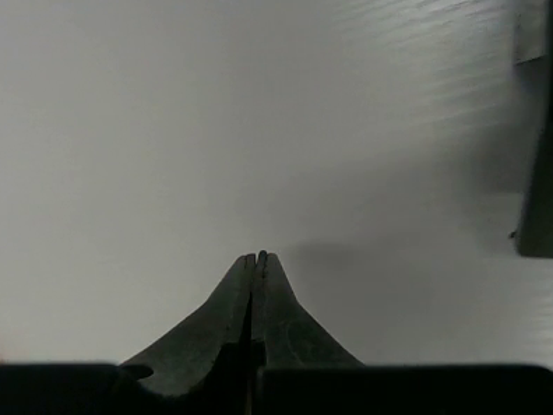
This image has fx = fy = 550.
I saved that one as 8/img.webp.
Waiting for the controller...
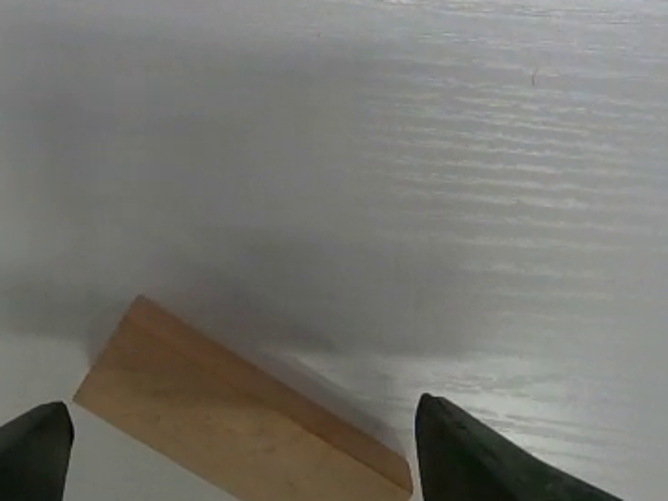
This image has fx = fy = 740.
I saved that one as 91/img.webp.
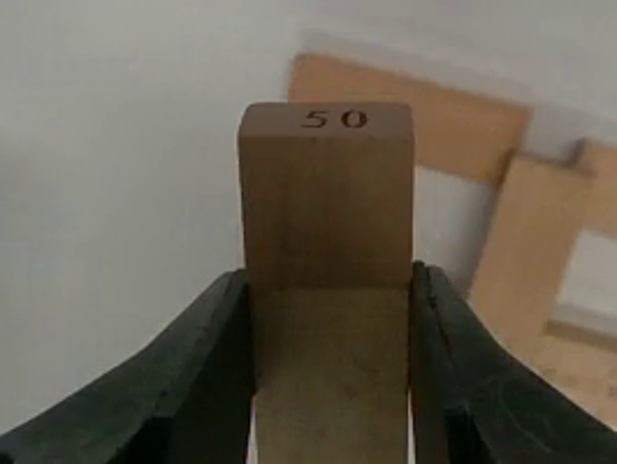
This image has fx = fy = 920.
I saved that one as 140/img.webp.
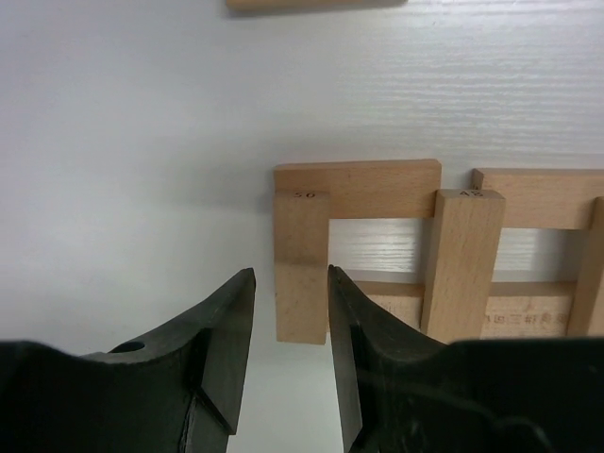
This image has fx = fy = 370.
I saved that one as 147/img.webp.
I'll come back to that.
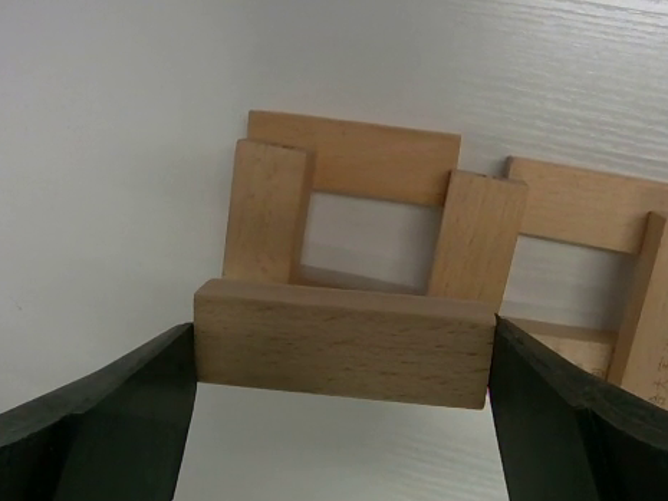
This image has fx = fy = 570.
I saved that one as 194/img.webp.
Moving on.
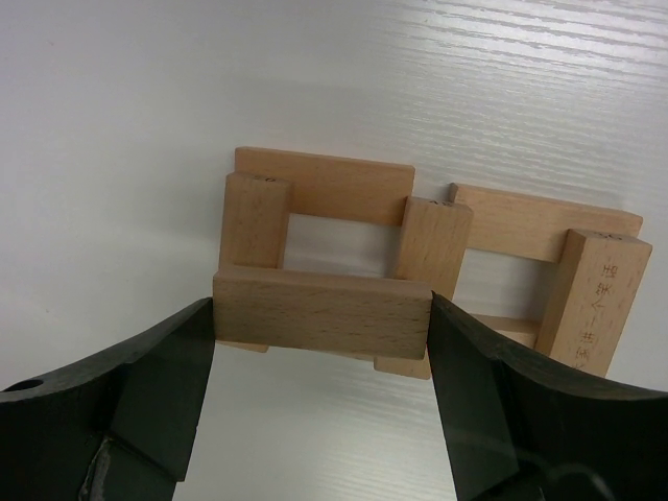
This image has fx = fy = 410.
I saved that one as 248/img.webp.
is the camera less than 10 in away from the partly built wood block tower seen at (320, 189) yep
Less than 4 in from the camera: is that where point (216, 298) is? nope
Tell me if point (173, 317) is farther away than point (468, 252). nope
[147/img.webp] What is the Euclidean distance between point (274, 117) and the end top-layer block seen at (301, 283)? 3.1 in
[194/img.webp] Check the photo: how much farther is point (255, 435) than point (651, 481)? 7.4 in
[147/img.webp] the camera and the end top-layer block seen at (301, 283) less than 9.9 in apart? yep
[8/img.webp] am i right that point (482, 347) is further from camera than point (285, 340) yep
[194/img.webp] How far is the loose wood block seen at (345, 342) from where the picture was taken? 5.5 in
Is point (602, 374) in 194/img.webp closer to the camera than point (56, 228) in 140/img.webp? yep
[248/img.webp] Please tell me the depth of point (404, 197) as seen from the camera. 6.7 in
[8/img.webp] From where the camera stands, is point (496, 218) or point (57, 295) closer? point (496, 218)
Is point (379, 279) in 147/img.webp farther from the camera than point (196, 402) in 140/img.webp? yep
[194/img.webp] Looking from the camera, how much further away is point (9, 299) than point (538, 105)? 2.6 in
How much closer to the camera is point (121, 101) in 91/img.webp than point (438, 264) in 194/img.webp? 1.4 in
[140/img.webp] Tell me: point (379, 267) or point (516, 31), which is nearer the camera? point (379, 267)
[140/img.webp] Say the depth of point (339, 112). 5.4 in
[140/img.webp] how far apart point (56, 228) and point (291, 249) 8.8 in
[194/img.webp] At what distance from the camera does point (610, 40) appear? 7.3 in
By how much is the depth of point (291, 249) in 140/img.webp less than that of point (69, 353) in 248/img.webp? 3.6 in
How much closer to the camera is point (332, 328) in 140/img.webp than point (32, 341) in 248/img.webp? 3.4 in
